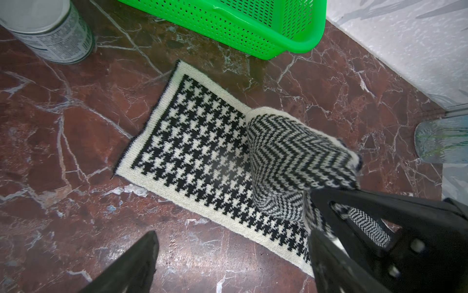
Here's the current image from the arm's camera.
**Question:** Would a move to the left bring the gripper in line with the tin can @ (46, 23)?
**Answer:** yep

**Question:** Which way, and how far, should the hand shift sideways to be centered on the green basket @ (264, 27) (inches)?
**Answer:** 1.7 in right

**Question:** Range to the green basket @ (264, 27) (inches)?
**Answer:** 8.8 in

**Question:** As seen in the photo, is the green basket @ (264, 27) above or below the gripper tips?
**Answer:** above

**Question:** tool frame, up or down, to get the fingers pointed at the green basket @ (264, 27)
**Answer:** up

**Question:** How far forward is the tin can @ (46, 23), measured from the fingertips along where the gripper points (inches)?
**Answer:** 5.8 in

